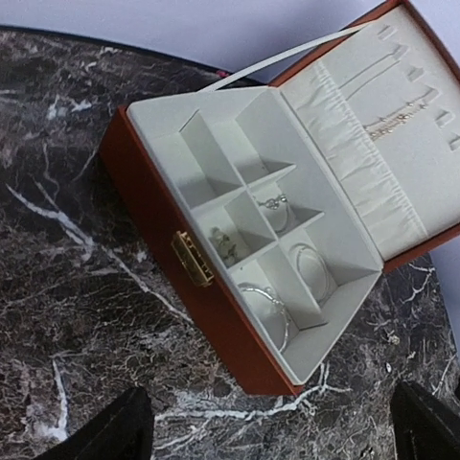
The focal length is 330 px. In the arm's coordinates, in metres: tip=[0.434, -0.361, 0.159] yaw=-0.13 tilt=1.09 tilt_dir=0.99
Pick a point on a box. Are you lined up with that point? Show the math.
Box: at (275, 196)
Spot straight below the gripper: (133, 394)
Offset right in the picture: about 0.108 m
Offset up in the picture: about 0.190 m
Picture right, in the arm's axes = (cos(yaw), sin(yaw)) = (cos(-0.13), sin(-0.13)) = (0.992, -0.130)
Picture up, in the arm's axes = (-sin(yaw), cos(yaw)) = (0.130, 0.992)
Move = offset right * picture right + offset up * picture up = 0.108 * (0.992, -0.130) + 0.190 * (0.130, 0.992) = (0.132, 0.174) m
Target = tip + move = (0.434, -0.361) + (0.132, 0.174) = (0.566, -0.187) m
Distance to move = sqrt(0.132^2 + 0.174^2) = 0.218 m
Lined up (within 0.02 m)? 0.218 >= 0.02, so no
